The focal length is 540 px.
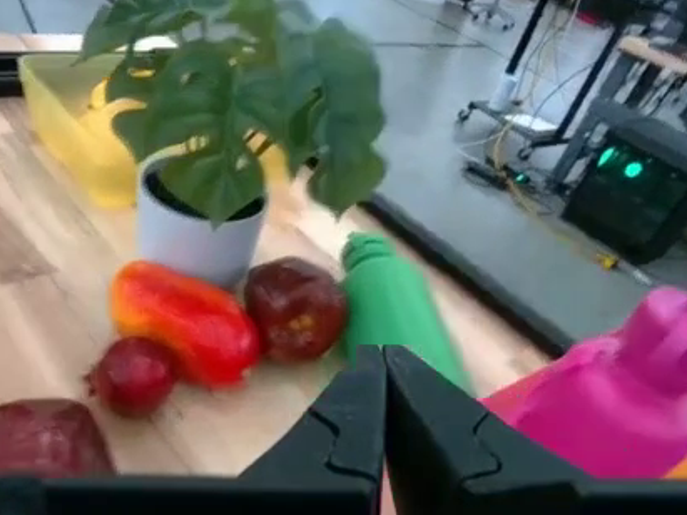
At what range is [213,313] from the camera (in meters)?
0.351

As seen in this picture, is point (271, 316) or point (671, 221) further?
point (671, 221)

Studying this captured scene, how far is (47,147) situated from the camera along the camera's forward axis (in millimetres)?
533

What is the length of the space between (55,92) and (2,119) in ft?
0.205

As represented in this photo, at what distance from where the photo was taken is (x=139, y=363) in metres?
0.315

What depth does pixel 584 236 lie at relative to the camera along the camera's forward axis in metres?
2.793

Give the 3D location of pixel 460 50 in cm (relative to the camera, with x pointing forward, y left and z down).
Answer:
(509.6, -107.4, -190.1)

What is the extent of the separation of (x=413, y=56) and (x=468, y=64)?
56.9cm

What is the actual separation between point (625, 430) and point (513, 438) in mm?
226

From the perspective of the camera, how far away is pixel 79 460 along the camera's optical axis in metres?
0.234

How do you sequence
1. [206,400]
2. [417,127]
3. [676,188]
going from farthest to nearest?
1. [417,127]
2. [676,188]
3. [206,400]

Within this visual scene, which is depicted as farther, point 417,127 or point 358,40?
point 417,127

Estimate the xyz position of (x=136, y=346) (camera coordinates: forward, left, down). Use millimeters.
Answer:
(322, 125, 54)

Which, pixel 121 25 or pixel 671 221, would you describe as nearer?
pixel 121 25

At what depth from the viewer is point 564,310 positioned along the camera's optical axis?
2.202 meters

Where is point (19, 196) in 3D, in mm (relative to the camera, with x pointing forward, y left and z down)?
(461, 280, -53)

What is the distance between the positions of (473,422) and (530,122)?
3.671 meters

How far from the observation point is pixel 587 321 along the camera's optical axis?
218.3 cm

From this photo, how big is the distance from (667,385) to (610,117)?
2940mm

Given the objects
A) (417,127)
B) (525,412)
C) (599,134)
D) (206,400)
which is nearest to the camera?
(525,412)

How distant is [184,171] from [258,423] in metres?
0.171

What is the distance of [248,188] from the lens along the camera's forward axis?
29.8cm

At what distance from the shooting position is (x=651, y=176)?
8.555 ft
